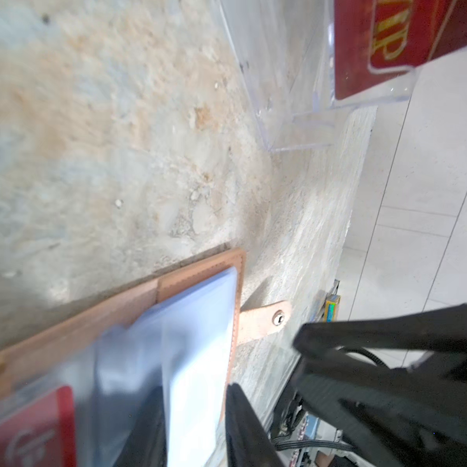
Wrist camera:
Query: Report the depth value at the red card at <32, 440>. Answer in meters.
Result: 0.055 m
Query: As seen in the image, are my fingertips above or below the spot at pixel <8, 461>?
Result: above
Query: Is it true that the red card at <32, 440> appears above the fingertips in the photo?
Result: no
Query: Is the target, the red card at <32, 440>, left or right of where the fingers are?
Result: left
